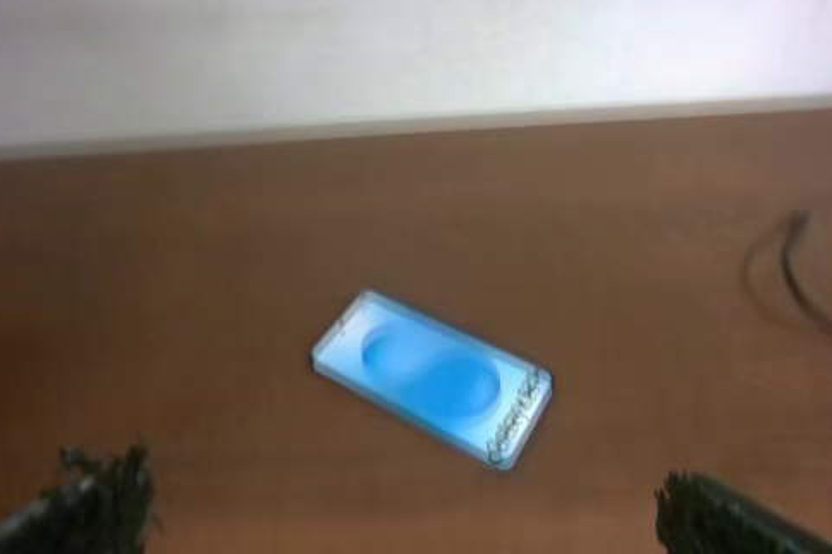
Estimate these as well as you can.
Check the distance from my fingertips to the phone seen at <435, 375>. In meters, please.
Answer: roughly 0.287 meters
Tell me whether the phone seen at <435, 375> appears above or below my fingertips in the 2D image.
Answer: above
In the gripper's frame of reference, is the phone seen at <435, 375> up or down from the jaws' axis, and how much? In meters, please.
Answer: down 0.142 meters
